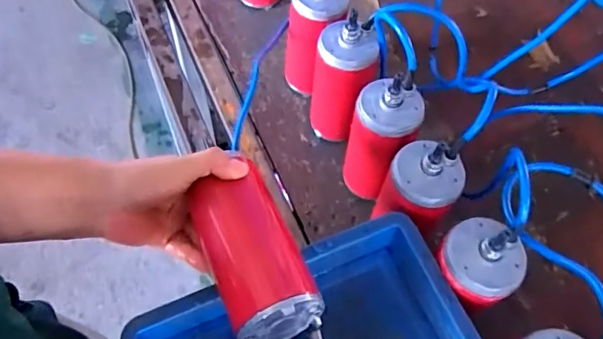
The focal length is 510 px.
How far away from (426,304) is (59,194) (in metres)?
0.354

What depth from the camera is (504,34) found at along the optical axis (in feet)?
2.850

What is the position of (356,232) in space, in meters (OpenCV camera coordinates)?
(0.055, 0.063, 0.517)

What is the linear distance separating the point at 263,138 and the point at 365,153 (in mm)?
183

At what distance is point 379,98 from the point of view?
56.3 cm

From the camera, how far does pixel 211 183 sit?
463 mm

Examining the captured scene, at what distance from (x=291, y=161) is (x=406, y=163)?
224mm

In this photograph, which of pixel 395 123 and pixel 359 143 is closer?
pixel 395 123

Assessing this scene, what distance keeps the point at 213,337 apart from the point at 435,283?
0.241 m

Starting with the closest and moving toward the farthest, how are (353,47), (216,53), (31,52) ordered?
1. (353,47)
2. (216,53)
3. (31,52)

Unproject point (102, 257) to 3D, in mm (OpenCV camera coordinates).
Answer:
(-560, 248, 1448)

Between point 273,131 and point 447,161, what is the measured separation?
296mm

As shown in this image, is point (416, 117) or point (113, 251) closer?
point (416, 117)

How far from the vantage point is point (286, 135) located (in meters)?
0.743

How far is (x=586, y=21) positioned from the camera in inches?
33.57

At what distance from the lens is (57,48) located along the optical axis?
1798 millimetres

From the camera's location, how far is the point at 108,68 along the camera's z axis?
1748mm

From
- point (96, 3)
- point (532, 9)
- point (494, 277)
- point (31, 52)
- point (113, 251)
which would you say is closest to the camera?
point (494, 277)

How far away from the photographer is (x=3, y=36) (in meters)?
1.818

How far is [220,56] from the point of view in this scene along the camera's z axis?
2.629ft

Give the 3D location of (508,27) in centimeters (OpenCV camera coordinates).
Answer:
(35.7, -24.5, 87.2)

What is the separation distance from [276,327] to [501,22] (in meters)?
0.694
